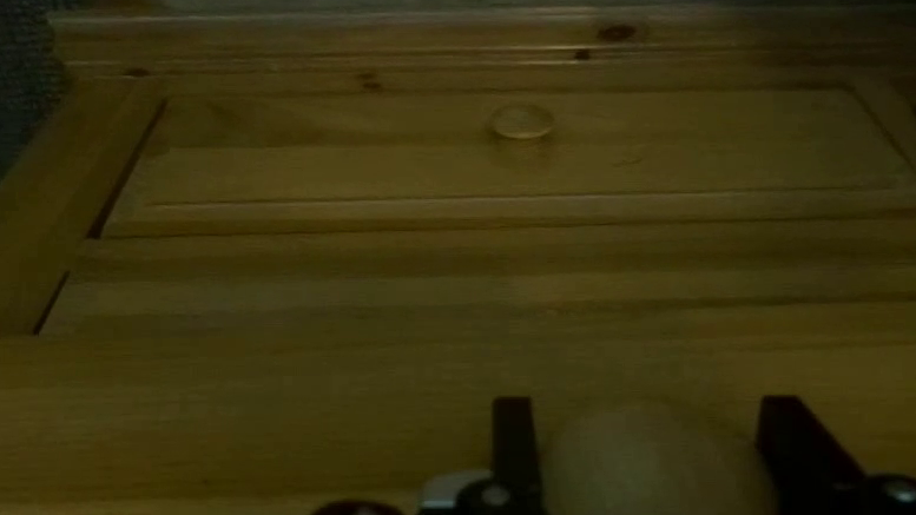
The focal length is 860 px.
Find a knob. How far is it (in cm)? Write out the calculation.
Location: (521, 119)
Edges: (489, 121), (554, 121)
Size in the image = 554 - 489 = 65 px
Physical size ≈ 4.5 cm
Distance = focal length × physical size / size in the image = 860 × 4.5 / 65 = 59.5 cm
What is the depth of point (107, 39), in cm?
67.4
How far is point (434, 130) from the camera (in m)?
0.60
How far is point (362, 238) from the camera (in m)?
0.51
